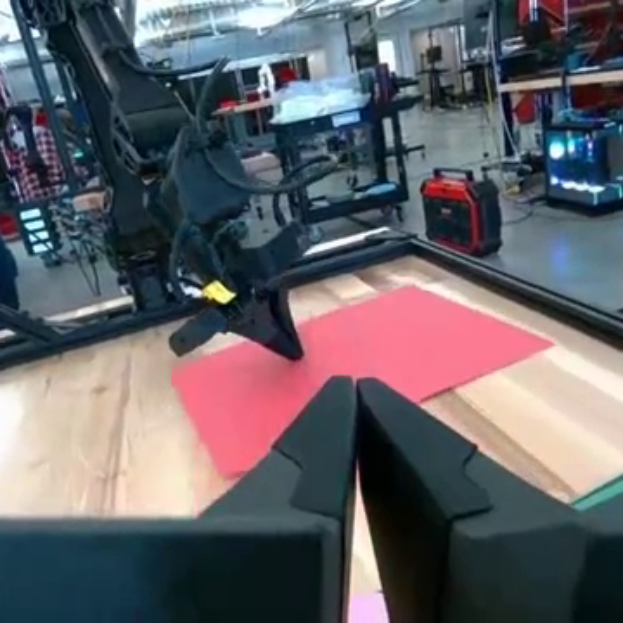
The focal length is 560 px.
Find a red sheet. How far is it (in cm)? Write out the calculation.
Location: (407, 338)
Opposite edges: (196, 425), (478, 311)
Size in pixels = sqrt((478 - 196)^2 + (425 - 311)^2) = 304 px
True size: about 30.0 cm
Distance = focal length * true size / size in pixels = 560 * 30.0 / 304 = 55.3 cm
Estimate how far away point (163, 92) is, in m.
0.510
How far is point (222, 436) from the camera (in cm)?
45.9
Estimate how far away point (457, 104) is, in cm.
440.4
